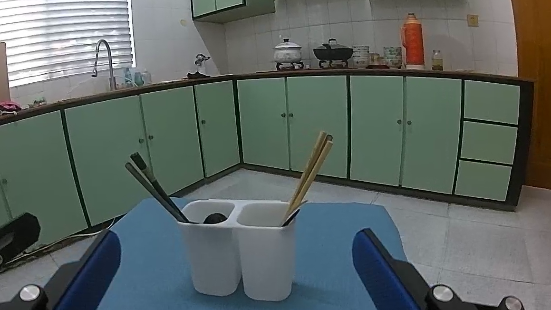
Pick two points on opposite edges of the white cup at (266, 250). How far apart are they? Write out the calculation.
Real size ≈ 6.8 cm
Opposite edges: (239, 250), (295, 251)
Size in pixels = √((295 - 239)² + (251 - 250)²) = 56 px
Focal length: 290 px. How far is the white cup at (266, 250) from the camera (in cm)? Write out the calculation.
Depth = focal length × real size / size in pixels = 290 × 6.8 / 56 = 35.2 cm
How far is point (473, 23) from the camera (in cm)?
139.6
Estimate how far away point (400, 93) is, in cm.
148.9
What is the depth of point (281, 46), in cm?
213.4
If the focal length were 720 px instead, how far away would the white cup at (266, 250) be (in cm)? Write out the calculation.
Depth = focal length × real size / size in pixels = 720 × 6.8 / 56 = 87.4 cm
